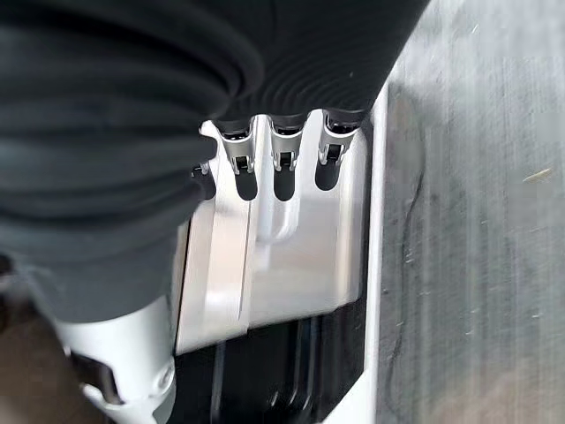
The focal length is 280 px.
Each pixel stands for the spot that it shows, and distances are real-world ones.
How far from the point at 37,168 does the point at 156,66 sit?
2.4 centimetres

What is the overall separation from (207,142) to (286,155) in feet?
0.338

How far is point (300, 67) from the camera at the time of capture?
6.9 cm

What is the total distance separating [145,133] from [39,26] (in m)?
0.018

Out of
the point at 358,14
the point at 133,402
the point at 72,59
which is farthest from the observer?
the point at 133,402

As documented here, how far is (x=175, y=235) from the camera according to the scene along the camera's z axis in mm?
70

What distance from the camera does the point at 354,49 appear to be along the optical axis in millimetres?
68

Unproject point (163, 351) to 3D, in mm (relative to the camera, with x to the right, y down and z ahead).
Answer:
(-31, 36, 81)

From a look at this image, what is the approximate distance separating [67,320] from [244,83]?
66mm

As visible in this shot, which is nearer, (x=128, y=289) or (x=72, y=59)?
(x=72, y=59)

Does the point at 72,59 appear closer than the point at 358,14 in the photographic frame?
Yes

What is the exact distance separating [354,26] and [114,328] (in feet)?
0.291

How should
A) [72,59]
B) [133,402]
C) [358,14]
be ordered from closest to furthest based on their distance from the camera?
[72,59] → [358,14] → [133,402]

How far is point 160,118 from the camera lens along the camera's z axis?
0.049 m

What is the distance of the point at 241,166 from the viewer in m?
0.169

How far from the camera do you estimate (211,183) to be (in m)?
0.146

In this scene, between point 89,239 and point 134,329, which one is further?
point 134,329

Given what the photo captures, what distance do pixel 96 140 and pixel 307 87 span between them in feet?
0.186

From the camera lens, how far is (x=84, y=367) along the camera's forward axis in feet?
0.224

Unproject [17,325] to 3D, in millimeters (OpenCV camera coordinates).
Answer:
(-82, 33, 90)

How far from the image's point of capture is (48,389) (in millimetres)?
81

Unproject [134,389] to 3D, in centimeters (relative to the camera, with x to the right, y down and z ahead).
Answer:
(-3.9, 4.8, 8.1)

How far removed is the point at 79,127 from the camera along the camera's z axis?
0.137 feet
